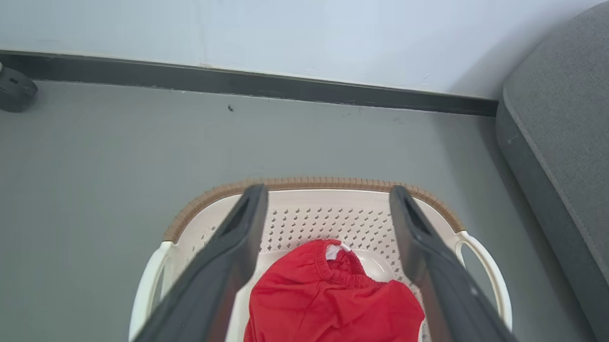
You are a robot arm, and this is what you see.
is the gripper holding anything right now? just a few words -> no, its fingers look open and empty
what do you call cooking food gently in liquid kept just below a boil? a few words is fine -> simmering
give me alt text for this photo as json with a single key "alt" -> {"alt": "a robot gripper's two dark fingers over a white basket with red fabric inside, on a grey floor"}
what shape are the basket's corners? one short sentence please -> the basket's corners are rounded.
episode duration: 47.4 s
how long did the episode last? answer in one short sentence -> the episode lasted 47.4 seconds.
Which is at a greater distance from the camera, the spot @ (7, 89) or the spot at (78, 280)? -> spot @ (7, 89)
